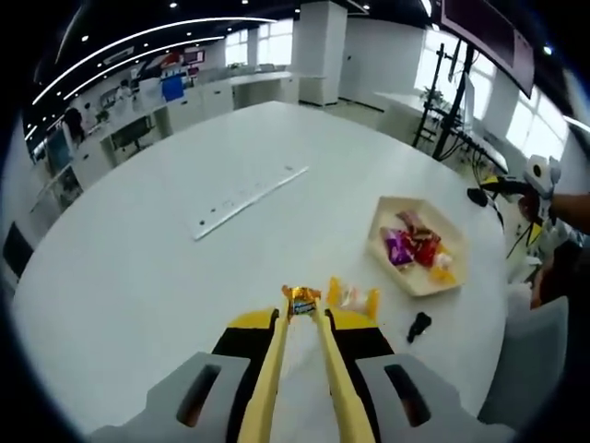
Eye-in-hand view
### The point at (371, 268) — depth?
Roughly 27.7 centimetres

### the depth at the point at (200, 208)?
Roughly 34.3 centimetres

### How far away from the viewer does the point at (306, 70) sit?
Roughly 322.6 centimetres

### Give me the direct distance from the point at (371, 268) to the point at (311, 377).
Roughly 17.8 centimetres

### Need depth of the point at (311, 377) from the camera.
Roughly 17.4 centimetres

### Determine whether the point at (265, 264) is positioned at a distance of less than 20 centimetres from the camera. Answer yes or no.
No

